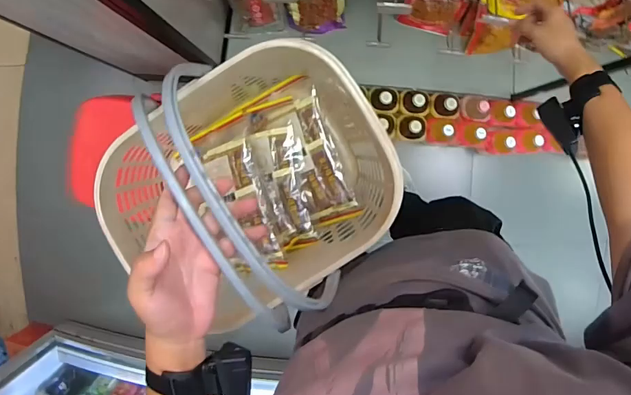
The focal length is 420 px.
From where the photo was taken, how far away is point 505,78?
3.822ft

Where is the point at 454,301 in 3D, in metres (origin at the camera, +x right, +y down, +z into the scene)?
(0.133, 0.105, 0.392)

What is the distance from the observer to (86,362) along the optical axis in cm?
135.2

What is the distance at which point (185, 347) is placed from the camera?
1.145 feet

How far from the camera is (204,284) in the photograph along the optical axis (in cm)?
37.7

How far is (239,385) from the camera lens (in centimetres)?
37.0

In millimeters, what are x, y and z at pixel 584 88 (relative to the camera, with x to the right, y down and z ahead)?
(303, -120, 397)

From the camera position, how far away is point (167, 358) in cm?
34.5

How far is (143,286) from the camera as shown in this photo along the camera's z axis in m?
0.308

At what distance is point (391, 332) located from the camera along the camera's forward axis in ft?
1.126

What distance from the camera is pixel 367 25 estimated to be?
116.7 cm
